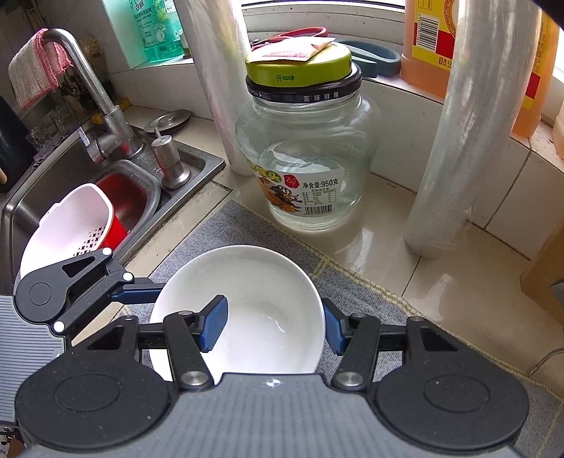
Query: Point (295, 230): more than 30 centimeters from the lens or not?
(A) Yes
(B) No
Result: B
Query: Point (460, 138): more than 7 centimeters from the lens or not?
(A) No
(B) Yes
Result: B
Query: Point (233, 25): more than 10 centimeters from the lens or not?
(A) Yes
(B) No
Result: A
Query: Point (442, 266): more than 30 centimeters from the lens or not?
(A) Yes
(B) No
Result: B
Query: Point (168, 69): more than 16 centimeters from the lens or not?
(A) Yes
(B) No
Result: A
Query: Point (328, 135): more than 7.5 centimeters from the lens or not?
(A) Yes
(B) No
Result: A
